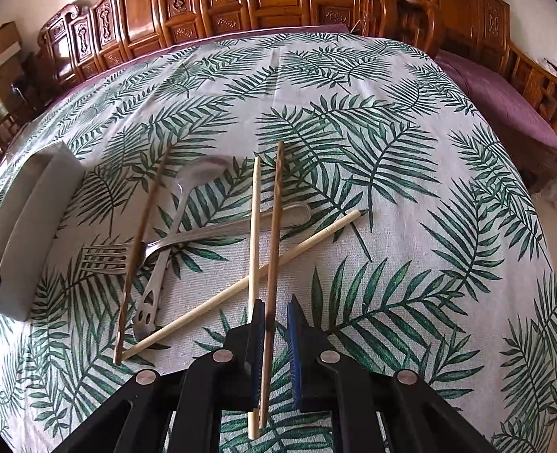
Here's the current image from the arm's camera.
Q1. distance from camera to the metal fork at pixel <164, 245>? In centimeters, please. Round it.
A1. 16 cm.

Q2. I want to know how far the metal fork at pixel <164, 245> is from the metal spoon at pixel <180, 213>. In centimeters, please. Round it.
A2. 3 cm.

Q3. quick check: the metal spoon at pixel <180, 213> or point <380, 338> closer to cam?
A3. Point <380, 338>.

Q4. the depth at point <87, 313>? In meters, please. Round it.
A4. 0.14 m.

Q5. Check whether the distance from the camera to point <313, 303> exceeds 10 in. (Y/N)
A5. N.

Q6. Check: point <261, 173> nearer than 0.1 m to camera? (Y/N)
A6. N.

